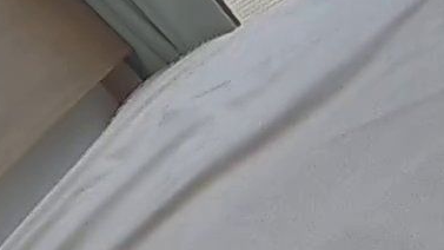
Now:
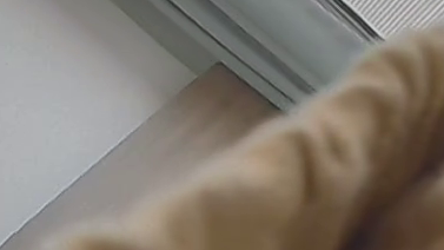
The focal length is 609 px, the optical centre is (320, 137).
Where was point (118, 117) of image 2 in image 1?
out of view
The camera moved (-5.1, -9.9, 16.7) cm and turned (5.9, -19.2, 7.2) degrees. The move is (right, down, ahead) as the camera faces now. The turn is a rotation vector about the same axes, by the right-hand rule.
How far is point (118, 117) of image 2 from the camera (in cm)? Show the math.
In image 1: out of view, so can't triangulate
Estimated depth ≈ 121.9 cm
